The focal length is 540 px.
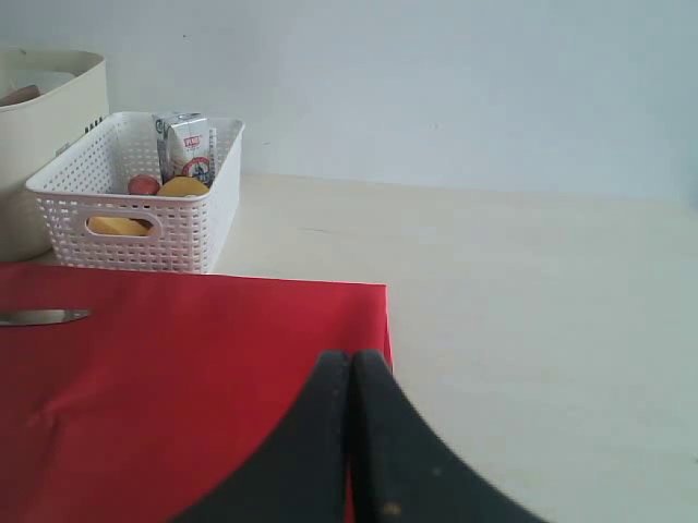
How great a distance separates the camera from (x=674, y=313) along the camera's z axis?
483mm

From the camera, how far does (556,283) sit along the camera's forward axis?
0.513 m

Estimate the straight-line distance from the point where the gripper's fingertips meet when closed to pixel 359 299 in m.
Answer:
0.330

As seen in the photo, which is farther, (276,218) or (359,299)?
(276,218)

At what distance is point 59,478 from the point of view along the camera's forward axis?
11.85 inches

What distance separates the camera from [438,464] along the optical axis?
0.243ft

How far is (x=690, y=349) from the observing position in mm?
441

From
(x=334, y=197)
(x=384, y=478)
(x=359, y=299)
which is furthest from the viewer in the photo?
(x=334, y=197)

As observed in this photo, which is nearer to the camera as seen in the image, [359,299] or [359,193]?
[359,299]

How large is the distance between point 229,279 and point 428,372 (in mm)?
184

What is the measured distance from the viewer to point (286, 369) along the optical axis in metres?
0.379

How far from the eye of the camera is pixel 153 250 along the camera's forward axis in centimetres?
45.8

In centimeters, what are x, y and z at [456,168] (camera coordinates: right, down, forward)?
(13.9, -9.1, 68.5)

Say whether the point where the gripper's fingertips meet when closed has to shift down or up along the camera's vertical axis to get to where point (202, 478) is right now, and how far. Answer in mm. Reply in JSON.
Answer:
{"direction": "down", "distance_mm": 103}

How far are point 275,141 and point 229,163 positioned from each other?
16.7 centimetres

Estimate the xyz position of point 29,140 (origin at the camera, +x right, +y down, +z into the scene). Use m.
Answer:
(-0.266, -0.084, 0.455)

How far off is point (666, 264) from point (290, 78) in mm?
458

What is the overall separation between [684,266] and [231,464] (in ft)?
1.597

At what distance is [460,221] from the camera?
615mm

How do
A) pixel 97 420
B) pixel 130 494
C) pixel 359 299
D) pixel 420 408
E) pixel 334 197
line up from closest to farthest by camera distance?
pixel 130 494 → pixel 97 420 → pixel 420 408 → pixel 359 299 → pixel 334 197

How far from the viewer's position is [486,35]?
60.1 cm

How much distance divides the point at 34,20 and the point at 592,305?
0.676 m

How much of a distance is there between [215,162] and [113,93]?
0.190m

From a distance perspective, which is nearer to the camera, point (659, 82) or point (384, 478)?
point (384, 478)

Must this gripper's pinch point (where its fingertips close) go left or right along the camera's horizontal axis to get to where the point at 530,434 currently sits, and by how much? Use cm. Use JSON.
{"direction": "right", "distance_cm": 12.1}

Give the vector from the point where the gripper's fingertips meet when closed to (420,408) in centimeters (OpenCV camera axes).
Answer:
(5.1, 8.4, 25.0)

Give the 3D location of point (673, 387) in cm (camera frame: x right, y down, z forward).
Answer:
(24.1, 10.9, 40.1)
